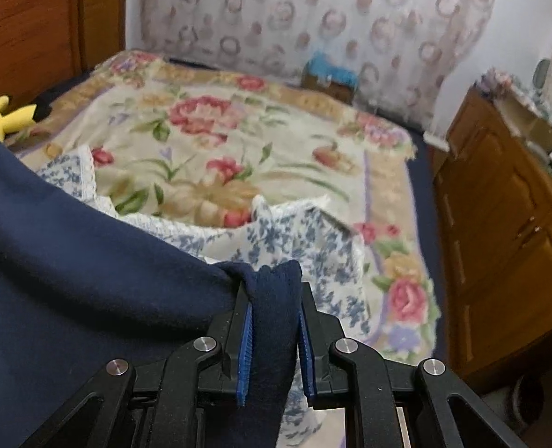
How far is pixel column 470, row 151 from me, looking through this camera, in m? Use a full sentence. From the lens, pixel column 470, row 151 is about 1.321m away.
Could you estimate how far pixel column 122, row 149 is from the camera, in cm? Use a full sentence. In camera coordinates, pixel column 122, row 149 has a depth of 70.4cm.
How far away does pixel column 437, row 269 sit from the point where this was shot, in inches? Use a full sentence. The distance from the camera to pixel column 437, row 269 is 26.0in.
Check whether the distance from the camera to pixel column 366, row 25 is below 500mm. no
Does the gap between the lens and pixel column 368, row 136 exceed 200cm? no
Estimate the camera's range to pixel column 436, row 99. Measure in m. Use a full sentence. From the lens, pixel column 436, row 99 is about 1.481m away.
